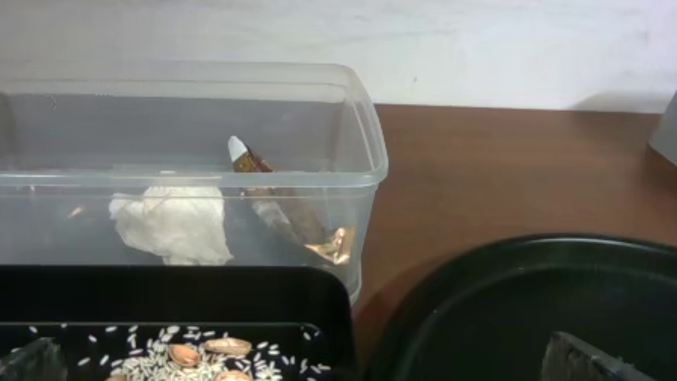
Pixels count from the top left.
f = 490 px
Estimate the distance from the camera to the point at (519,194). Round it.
19 in
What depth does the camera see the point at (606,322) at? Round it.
13 in
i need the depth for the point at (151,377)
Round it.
11 in
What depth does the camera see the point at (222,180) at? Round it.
10 in
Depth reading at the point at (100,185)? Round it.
10 in
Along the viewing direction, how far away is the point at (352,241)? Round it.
12 in
